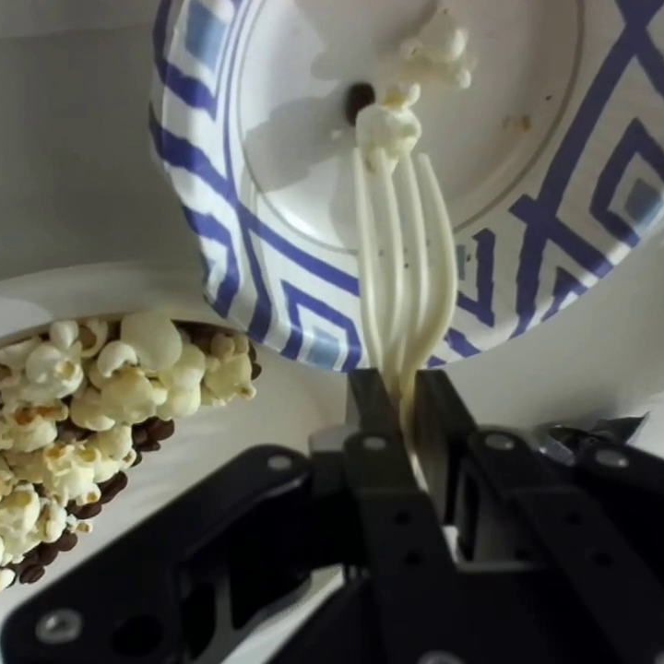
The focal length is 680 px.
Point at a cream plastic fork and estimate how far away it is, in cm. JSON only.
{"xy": [408, 293], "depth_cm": 17.2}
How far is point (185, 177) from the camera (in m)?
0.143
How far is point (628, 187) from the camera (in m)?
0.189
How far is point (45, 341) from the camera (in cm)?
18.0
